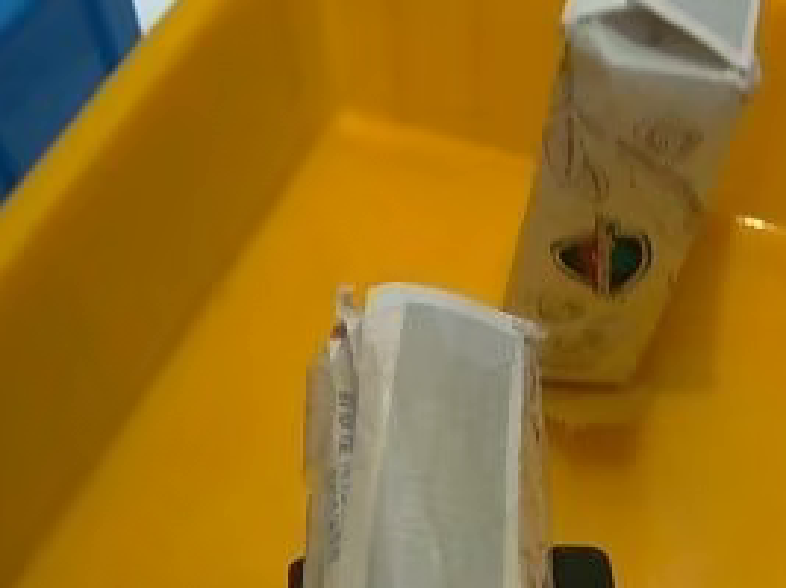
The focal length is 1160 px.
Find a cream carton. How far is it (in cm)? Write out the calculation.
Pixel: (657, 72)
Opposite edges: (559, 83), (738, 119)
Span in pixels = √((738 − 559)² + (119 − 83)²) = 183 px
Actual span ≈ 3.1 cm
Distance = focal length × actual span / span in pixels = 1160 × 3.1 / 183 = 19.7 cm
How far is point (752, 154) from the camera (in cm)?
27.9
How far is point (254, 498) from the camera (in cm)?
26.3
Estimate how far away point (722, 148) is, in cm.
20.1
